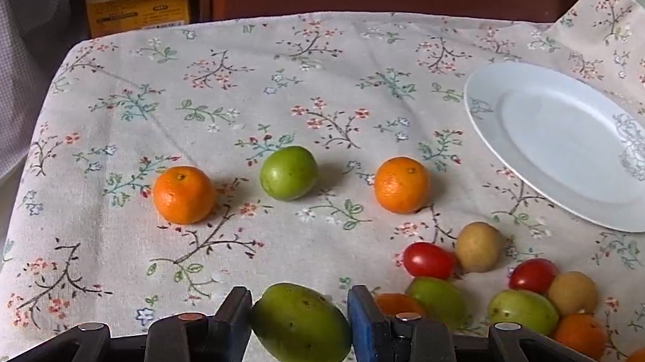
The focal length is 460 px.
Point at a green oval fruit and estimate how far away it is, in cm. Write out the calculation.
Location: (293, 320)
Edges: (261, 297), (342, 360)
Size in pixels = √((342 − 261)² + (360 − 297)²) = 103 px
Physical size ≈ 3.3 cm
Depth = focal length × physical size ÷ size in pixels = 460 × 3.3 ÷ 103 = 14.7 cm
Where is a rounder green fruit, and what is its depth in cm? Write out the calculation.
Location: (290, 172)
Edges: (262, 187), (315, 160)
Size in pixels = √((315 − 262)² + (187 − 160)²) = 59 px
Physical size ≈ 3.3 cm
Depth = focal length × physical size ÷ size in pixels = 460 × 3.3 ÷ 59 = 25.7 cm
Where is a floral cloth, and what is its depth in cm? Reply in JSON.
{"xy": [364, 89], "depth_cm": 34.5}
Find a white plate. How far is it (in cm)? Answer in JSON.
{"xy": [568, 142], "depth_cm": 32.6}
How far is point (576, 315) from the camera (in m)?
0.192
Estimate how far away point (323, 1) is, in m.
0.412
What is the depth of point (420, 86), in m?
0.363
